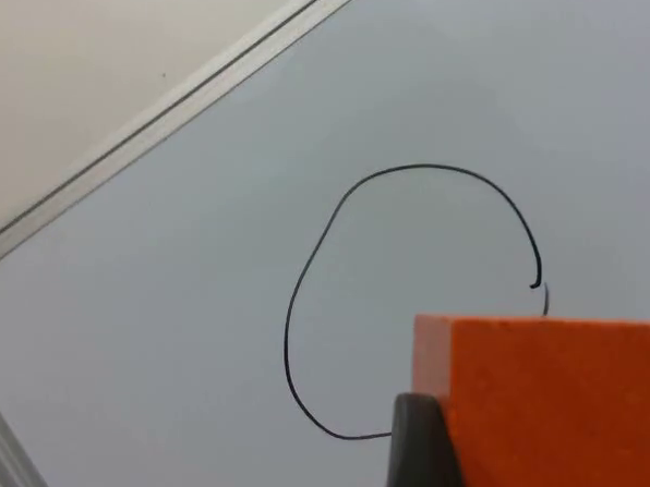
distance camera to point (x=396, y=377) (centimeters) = 28
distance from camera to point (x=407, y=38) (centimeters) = 30
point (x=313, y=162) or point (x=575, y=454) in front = point (x=575, y=454)
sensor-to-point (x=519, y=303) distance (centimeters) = 28
